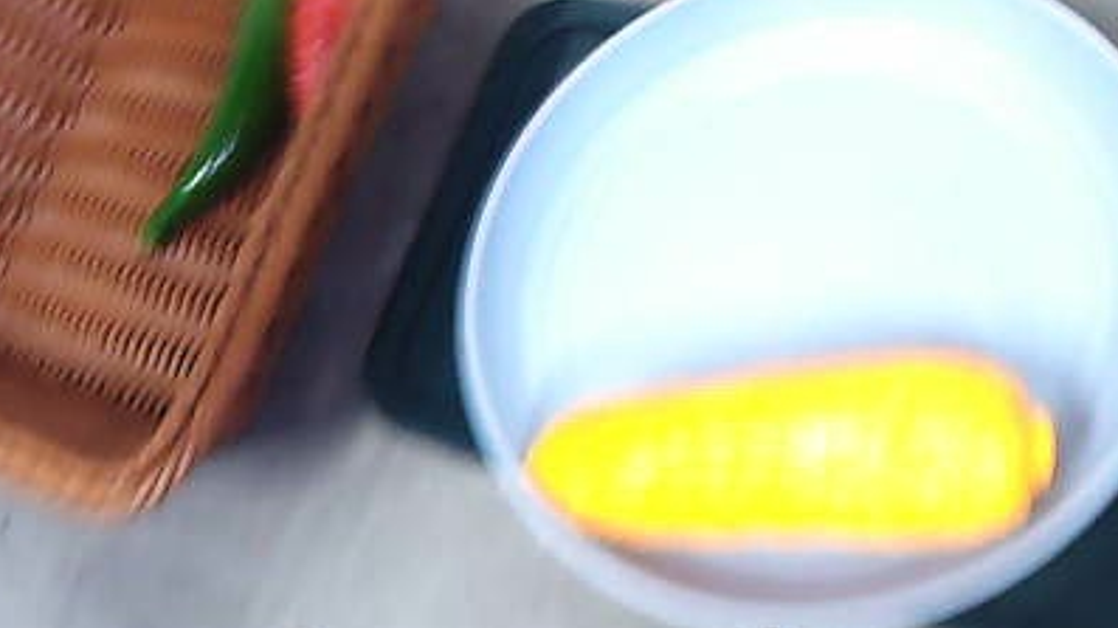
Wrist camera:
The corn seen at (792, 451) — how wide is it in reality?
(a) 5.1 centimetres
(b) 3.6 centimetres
a
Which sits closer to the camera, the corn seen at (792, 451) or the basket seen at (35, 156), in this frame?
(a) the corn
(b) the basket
a
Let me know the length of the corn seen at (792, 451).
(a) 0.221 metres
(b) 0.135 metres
b
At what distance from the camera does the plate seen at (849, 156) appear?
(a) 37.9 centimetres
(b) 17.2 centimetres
a
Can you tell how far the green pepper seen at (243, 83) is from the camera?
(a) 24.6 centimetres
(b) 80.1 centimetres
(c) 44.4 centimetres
c
